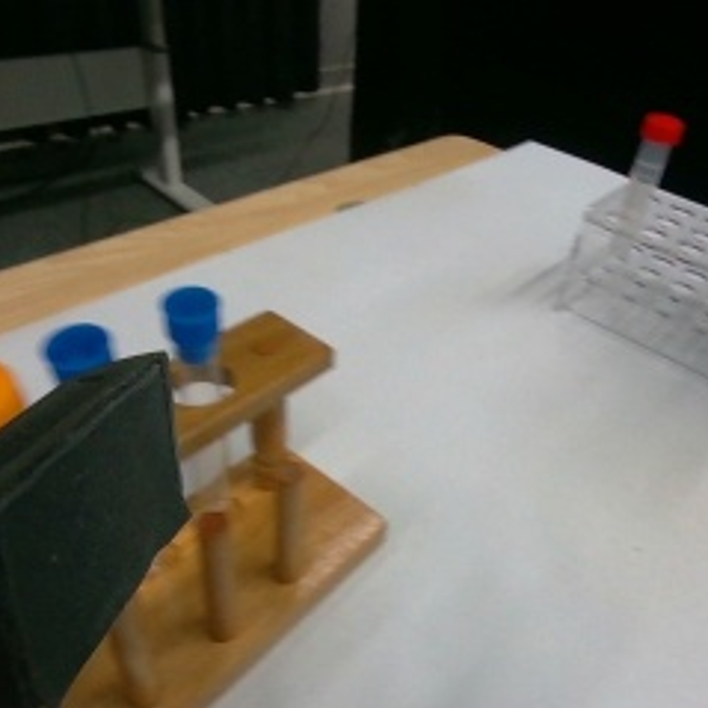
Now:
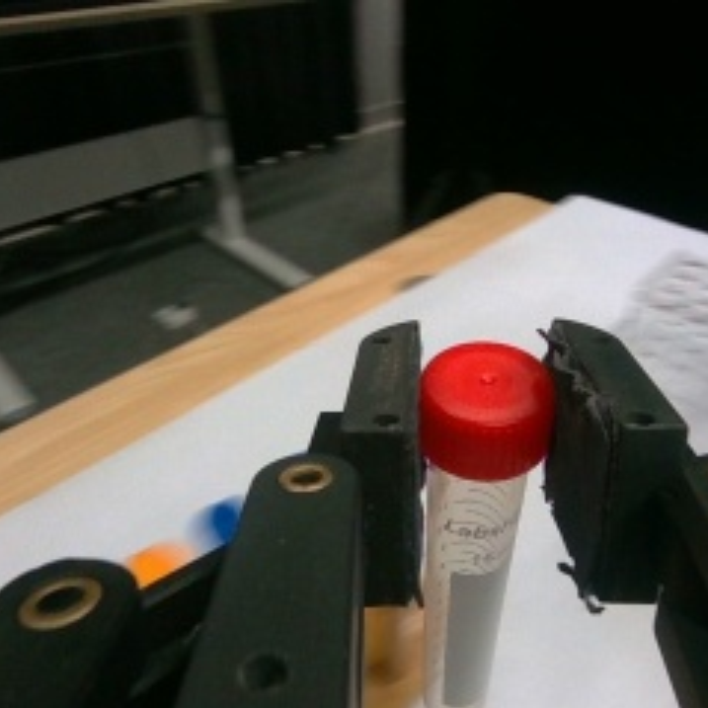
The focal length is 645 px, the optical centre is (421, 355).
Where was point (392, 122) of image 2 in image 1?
[349, 86]
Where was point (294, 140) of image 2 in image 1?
[246, 92]
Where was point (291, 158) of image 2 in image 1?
[242, 110]
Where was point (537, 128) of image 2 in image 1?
[496, 93]
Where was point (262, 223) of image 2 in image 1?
[203, 172]
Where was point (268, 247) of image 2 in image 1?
[207, 197]
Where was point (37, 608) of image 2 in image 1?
on the gripper
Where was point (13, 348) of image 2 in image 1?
out of view
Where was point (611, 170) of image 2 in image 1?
[566, 141]
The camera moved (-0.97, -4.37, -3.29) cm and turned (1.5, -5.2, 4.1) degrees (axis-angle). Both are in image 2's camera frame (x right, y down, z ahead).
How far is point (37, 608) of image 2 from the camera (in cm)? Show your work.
Same point in image 1: it moves with the camera, so can't triangulate
Depth ~ 5.6 cm
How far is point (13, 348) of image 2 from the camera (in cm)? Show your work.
Same point in image 1: out of view, so can't triangulate
Depth ~ 149.9 cm
